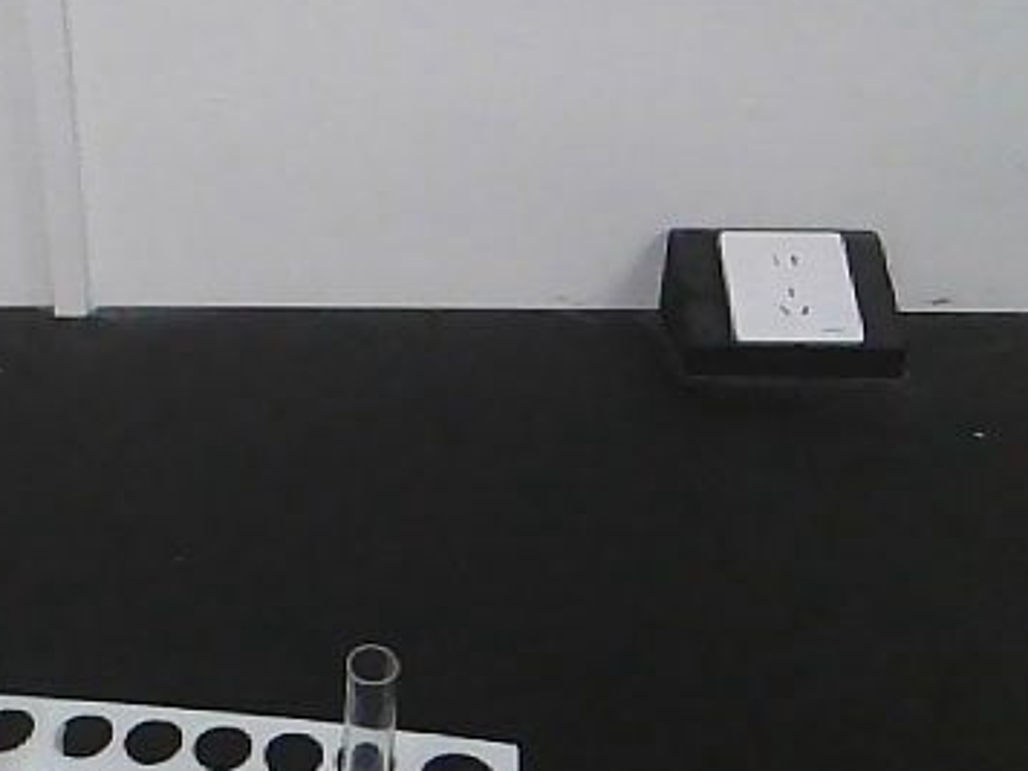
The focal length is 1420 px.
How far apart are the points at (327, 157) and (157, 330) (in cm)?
17.9
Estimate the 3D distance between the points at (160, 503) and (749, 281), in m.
0.430
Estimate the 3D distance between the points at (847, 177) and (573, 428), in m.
0.282
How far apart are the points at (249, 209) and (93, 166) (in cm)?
11.5
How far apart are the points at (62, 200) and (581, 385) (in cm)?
38.5
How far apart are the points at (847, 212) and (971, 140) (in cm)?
9.7
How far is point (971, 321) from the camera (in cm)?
104.3
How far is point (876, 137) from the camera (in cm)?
100.0
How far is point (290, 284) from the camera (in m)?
1.048
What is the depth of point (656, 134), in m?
0.989
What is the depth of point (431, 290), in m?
1.047
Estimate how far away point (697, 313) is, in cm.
97.1
